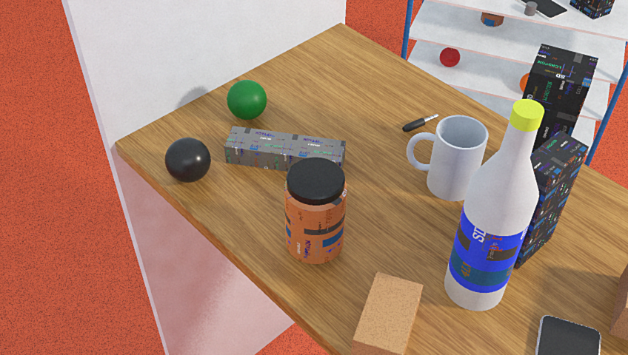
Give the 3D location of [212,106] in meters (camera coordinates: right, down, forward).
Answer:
(-0.170, -0.120, 1.125)

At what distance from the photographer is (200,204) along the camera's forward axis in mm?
971

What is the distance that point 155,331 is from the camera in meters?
1.89

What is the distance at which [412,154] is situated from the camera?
0.98 m

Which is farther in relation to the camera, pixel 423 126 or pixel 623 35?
pixel 623 35

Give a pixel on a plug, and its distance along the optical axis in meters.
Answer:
(418, 123), 1.082 meters

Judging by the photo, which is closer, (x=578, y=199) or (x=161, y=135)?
(x=578, y=199)

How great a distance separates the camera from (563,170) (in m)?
0.78

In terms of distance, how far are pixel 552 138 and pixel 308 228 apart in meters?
0.32

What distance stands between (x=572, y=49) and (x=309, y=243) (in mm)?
1369

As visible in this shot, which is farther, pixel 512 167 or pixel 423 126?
pixel 423 126

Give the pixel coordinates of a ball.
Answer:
(246, 99)

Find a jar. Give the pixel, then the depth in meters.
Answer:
(315, 210), 0.815 meters

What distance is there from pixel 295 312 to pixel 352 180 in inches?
9.56

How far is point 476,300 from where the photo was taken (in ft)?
2.74

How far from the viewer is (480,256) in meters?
0.78

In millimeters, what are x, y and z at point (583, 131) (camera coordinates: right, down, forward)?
(832, -143, 2077)

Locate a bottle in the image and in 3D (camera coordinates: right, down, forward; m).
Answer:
[495,215], at (0.195, 0.041, 0.722)

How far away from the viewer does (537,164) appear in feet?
2.57

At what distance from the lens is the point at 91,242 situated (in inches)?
82.76

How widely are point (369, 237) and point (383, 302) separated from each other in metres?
0.14
